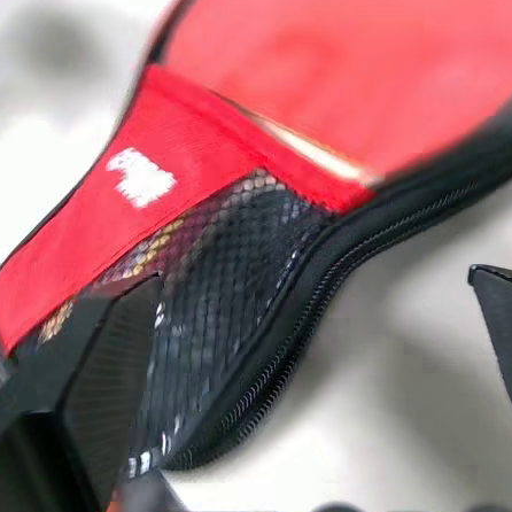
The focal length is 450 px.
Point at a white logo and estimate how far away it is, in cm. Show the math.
Position in the image: (144, 181)
Edge pixels: (122, 192), (152, 162)
Apparent size = sqrt((152 - 122)^2 + (192 - 162)^2) = 42 px
Actual size ≈ 1.7 cm
Depth = focal length * actual size / apparent size = 450 * 1.7 / 42 = 18.2 cm
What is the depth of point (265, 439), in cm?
13.7
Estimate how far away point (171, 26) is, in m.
0.205
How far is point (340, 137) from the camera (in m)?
0.148
